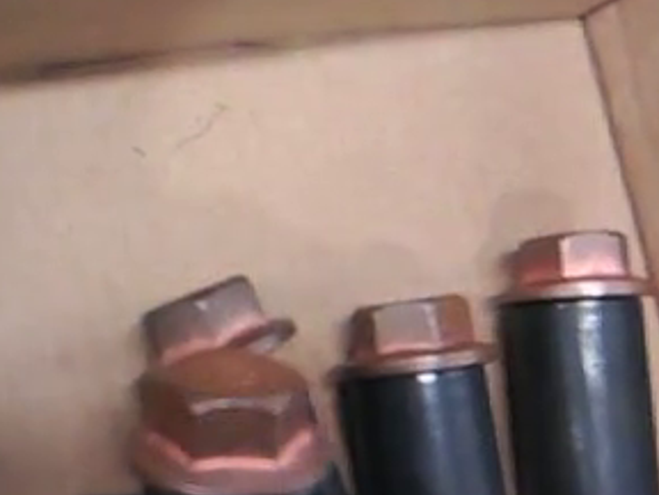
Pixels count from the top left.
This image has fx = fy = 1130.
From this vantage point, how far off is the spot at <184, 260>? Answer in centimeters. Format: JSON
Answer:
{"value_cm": 13.9}
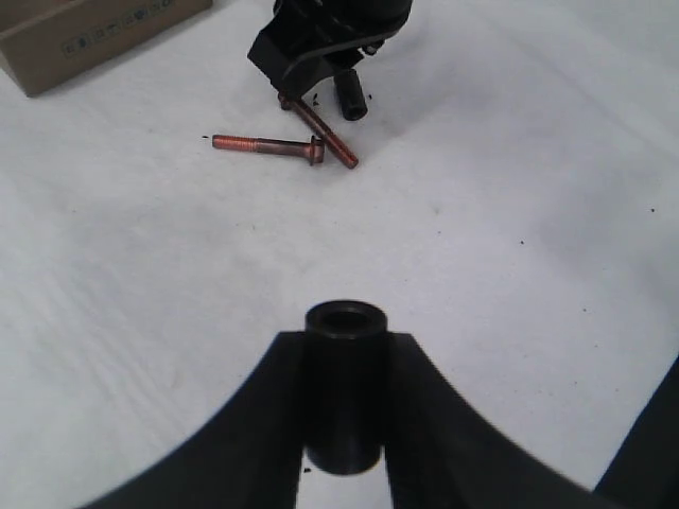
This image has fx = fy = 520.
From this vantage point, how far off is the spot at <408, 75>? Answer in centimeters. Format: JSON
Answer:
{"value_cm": 40.1}
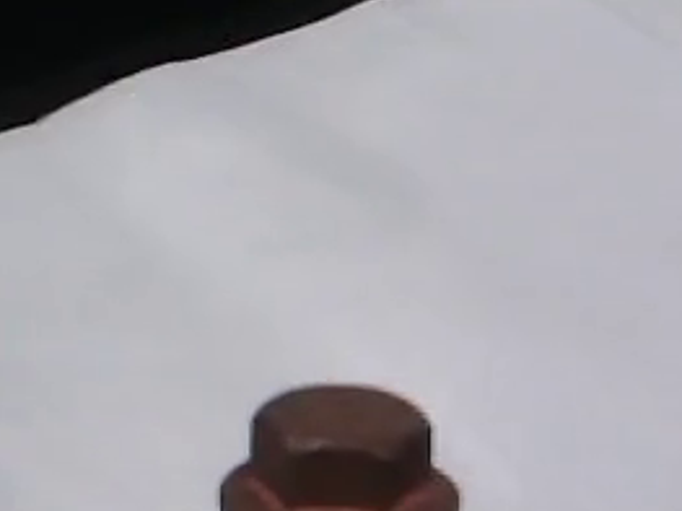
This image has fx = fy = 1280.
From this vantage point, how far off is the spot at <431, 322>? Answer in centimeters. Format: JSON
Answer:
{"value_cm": 54.3}
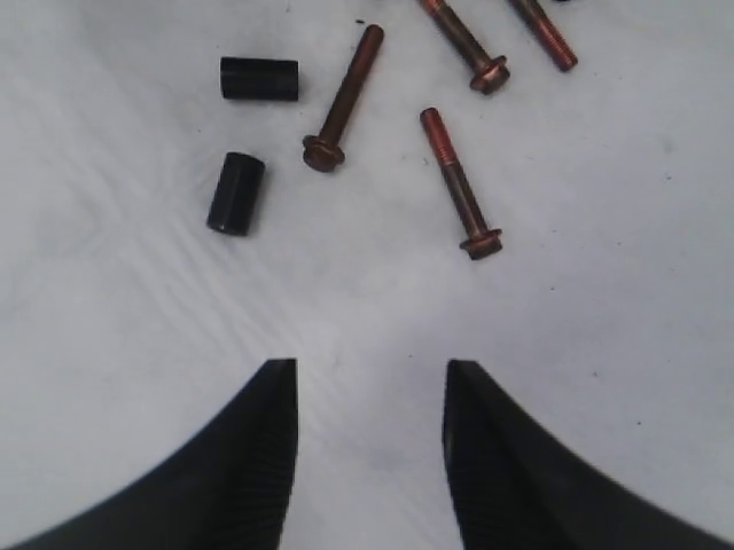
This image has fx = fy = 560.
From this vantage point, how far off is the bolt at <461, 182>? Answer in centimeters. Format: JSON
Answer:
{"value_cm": 26.1}
